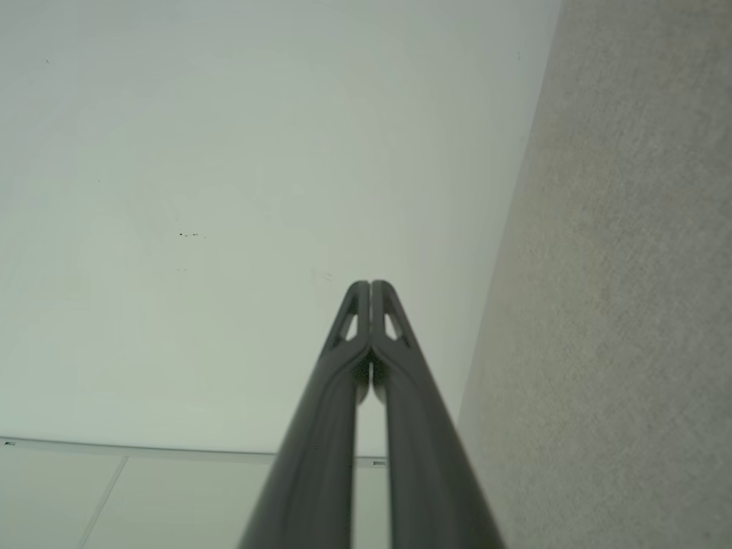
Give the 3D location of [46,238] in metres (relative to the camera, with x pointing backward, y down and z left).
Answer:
(-0.589, -0.059, 0.519)

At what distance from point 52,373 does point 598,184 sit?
0.960m

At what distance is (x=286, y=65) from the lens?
0.486 metres

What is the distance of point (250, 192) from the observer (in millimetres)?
561

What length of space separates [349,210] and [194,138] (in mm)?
245

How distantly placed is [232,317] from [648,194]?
632 millimetres

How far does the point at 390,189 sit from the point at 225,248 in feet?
0.924

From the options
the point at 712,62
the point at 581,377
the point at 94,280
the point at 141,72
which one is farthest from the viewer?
the point at 94,280

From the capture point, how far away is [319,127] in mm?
525

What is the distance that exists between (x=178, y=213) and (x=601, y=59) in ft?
1.837

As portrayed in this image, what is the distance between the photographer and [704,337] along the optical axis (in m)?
0.144

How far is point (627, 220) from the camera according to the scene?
18.6 centimetres

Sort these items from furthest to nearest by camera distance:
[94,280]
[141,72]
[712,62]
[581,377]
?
[94,280] > [141,72] > [581,377] > [712,62]

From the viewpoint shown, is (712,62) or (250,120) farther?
(250,120)

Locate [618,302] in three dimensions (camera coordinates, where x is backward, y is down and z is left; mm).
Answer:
(-193, 15, -134)

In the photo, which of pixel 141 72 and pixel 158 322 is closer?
pixel 141 72

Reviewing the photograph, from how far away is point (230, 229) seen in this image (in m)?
0.583

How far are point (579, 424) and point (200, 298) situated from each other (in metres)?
0.596

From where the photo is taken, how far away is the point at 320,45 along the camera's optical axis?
0.473 m

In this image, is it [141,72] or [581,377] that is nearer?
[581,377]

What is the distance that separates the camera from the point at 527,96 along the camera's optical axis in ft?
1.624

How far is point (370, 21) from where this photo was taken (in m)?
0.458

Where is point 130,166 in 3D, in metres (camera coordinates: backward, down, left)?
(-0.539, -0.159, 0.346)
